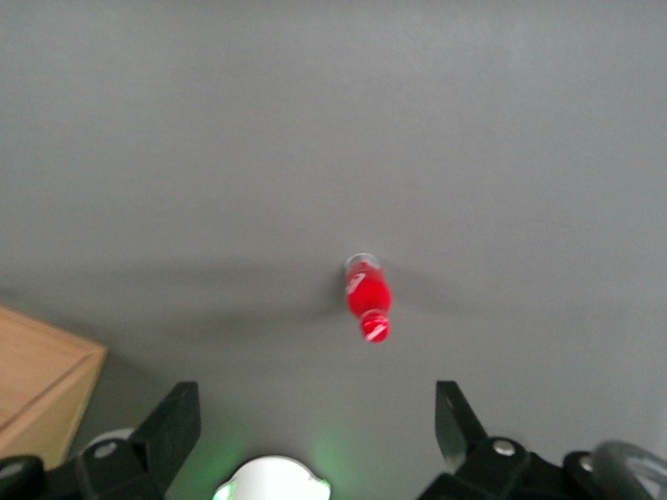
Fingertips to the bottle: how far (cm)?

28.4 cm

